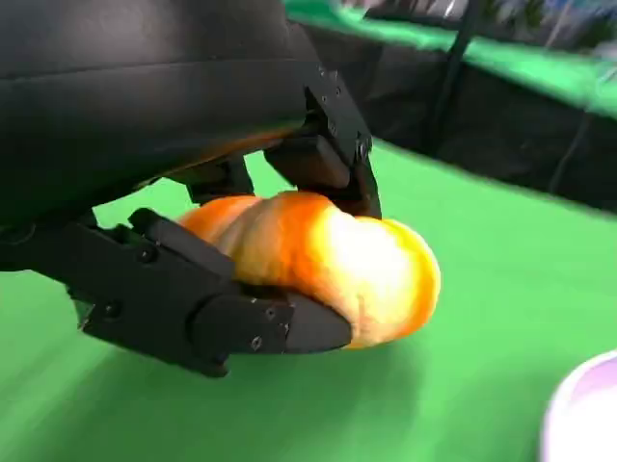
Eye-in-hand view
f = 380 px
With the point at 584,304 as zero, what's the depth of the point at 530,222 (m)? Answer in JSON. -> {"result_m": 0.092}
Tell me the distance from the camera to the point at 432,395. I need it in m. Answer in JSON. -> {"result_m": 0.177}
Estimate the distance between the camera and the point at 105,364. I need it in m. Answer in JSON. -> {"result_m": 0.164}
